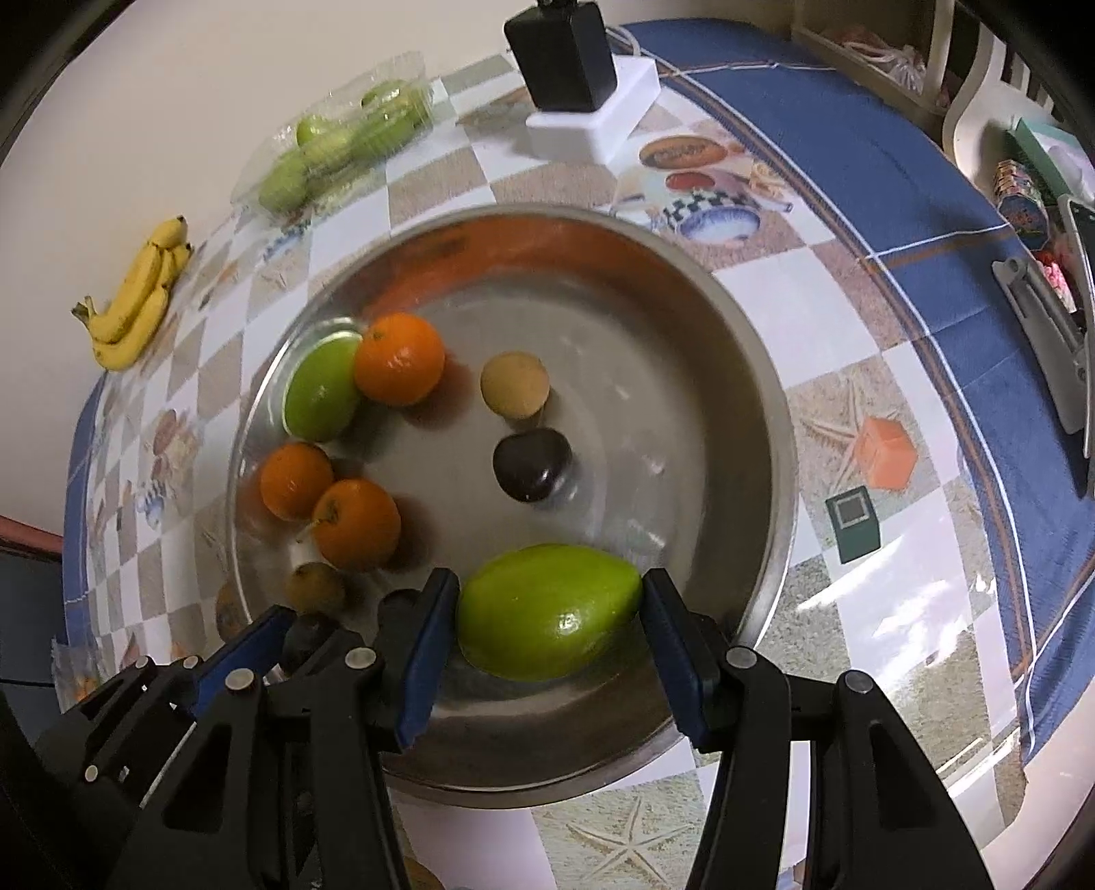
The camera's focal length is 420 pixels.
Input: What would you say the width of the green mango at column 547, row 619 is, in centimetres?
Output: 4.8 cm
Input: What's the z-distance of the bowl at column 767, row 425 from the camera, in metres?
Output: 0.108 m
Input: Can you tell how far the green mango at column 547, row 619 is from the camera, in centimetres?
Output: 9.9 cm
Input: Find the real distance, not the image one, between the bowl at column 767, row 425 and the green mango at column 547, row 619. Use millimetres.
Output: 81 mm
